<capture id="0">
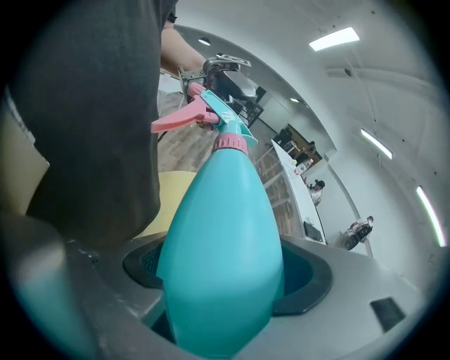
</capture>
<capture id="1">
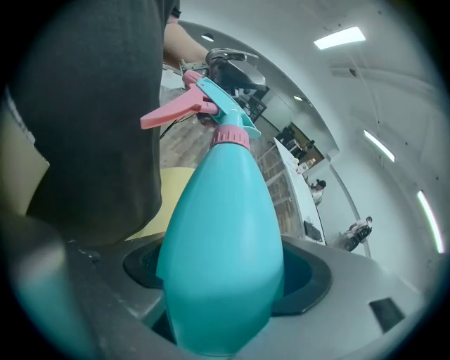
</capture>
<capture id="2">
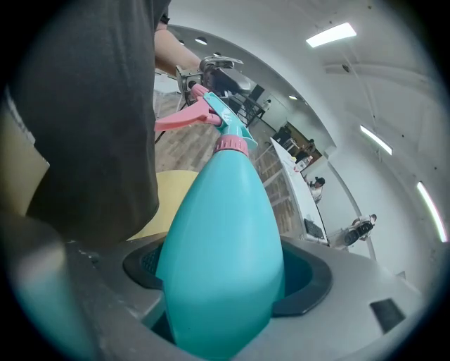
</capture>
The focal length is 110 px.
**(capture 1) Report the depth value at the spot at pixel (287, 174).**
Approximately 4.1 ft.

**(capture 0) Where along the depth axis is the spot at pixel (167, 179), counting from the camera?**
Approximately 1.5 ft.

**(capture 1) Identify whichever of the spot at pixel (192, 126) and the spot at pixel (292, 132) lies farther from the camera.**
The spot at pixel (292, 132).

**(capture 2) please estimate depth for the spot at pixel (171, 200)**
Approximately 1.4 ft.

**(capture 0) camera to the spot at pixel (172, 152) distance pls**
Approximately 5.3 ft.

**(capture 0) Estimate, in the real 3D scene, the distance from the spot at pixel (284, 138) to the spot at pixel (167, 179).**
Approximately 15.3 ft.

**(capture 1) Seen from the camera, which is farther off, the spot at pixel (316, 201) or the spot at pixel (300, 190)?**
The spot at pixel (316, 201).

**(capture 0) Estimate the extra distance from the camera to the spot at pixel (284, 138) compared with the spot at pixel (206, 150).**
Approximately 5.8 ft.

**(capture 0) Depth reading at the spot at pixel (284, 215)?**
Approximately 7.3 ft.

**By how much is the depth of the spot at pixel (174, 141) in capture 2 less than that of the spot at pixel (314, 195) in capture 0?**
1.6 ft.

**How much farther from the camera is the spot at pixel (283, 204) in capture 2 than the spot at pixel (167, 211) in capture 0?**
6.7 ft.

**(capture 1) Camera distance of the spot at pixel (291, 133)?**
Approximately 11.7 ft.

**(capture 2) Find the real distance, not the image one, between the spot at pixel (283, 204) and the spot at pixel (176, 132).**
Approximately 9.6 ft.

